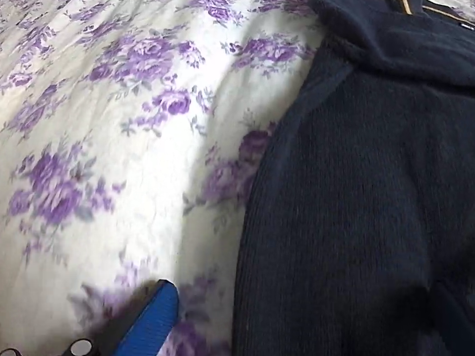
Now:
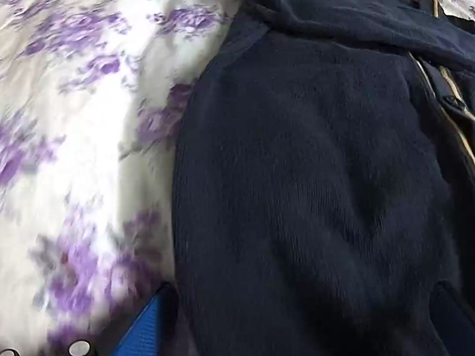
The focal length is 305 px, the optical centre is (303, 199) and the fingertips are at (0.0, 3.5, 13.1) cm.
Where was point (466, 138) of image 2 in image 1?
out of view
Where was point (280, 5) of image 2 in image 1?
[366, 40]
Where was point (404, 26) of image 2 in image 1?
out of view
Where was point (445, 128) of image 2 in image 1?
out of view
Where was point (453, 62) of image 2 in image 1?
out of view
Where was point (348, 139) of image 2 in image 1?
[435, 211]
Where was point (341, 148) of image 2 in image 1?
[427, 225]
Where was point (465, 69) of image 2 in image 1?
out of view
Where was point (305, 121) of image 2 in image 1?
[391, 187]
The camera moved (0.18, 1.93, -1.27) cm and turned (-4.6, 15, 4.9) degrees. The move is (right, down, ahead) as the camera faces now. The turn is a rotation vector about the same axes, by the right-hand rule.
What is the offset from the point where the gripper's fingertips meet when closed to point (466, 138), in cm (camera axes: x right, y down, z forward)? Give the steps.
In image 1: out of view, so can't triangulate
Estimated depth ≈ 15.9 cm
Right of the camera ≈ 9.6 cm
Down from the camera ≈ -3.6 cm
Offset = (right, down, depth) − fingertips = (9.6, -3.6, 15.9) − (0.0, 3.5, 13.1) = (9.6, -7.1, 2.8) cm
Between the fingers? no
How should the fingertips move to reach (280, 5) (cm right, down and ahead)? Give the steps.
In image 1: (366, 40)
Lens distortion: too large to triangulate
Estimated depth ≈ 17.7 cm
Right of the camera ≈ -1.6 cm
Down from the camera ≈ -13.2 cm
Offset = (right, down, depth) − fingertips = (-1.6, -13.2, 17.7) − (0.0, 3.5, 13.1) = (-1.6, -16.7, 4.6) cm
Between the fingers? no
